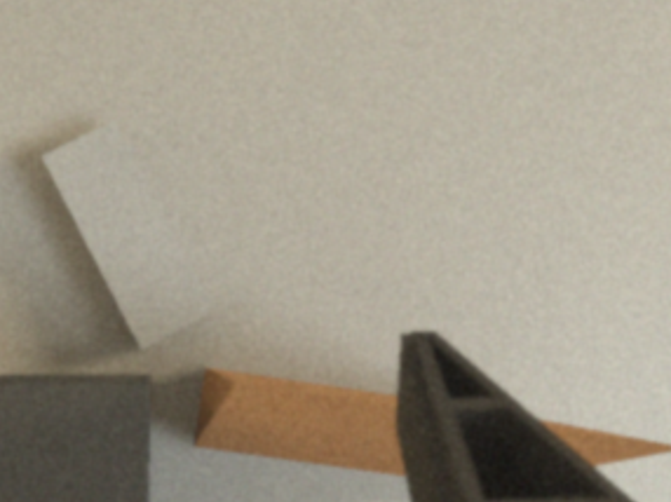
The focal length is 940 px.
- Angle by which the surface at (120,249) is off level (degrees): 0 degrees
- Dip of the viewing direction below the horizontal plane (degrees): 78 degrees
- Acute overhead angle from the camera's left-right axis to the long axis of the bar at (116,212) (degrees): 61 degrees
